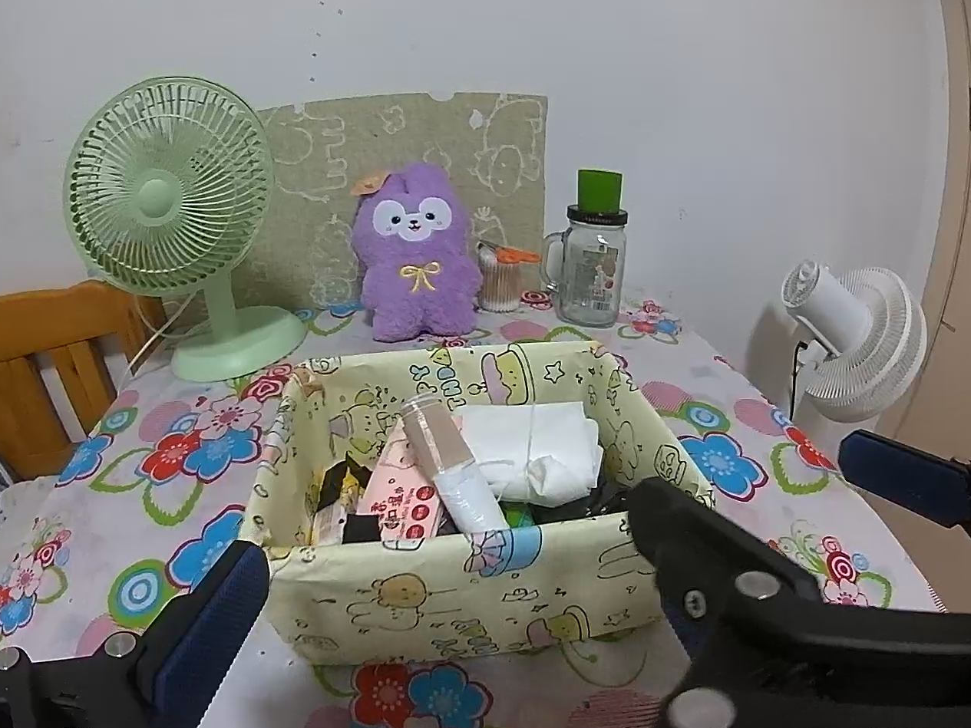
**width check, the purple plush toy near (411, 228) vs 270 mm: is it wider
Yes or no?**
No

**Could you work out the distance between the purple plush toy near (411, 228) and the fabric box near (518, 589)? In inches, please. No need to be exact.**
17 in

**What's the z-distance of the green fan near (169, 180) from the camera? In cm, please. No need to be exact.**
31 cm

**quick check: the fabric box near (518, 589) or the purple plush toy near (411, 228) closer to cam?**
The fabric box

